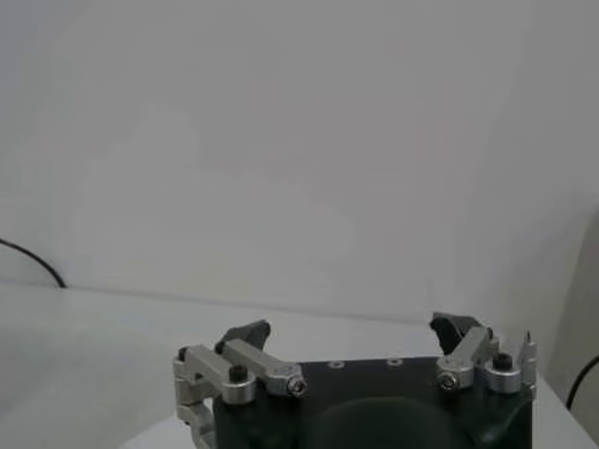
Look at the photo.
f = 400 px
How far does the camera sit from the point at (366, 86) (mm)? Roughly 558 mm.
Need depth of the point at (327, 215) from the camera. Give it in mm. Depth: 606 mm.
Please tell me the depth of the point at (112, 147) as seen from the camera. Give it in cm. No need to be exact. Roughly 64 cm.
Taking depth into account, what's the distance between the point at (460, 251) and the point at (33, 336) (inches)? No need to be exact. Roughly 23 in in a straight line.
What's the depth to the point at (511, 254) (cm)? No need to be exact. 57 cm or so.
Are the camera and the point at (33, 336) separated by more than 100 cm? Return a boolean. false
